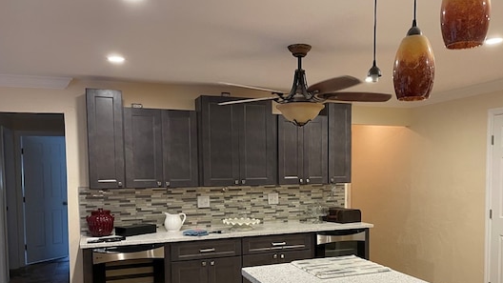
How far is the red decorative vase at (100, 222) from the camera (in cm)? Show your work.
Edge pixels: (100, 208), (100, 237)
Actual size ~ 26.0 cm
Apparent size = 237 - 208 = 29 px
Focal length ~ 440 px
Depth = focal length * actual size / apparent size = 440 * 26.0 / 29 = 394.5 cm
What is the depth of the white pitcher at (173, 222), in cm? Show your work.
Edge pixels: (163, 221), (185, 221)
Actual size ~ 20.9 cm
Apparent size = 185 - 163 = 22 px
Depth = focal length * actual size / apparent size = 440 * 20.9 / 22 = 418.0 cm
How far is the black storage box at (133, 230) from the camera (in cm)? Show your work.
Edge pixels: (115, 232), (157, 227)
Actual size ~ 39.6 cm
Apparent size = sqrt((157 - 115)**2 + (232 - 227)**2) = 42 px
Depth = focal length * actual size / apparent size = 440 * 39.6 / 42 = 414.9 cm
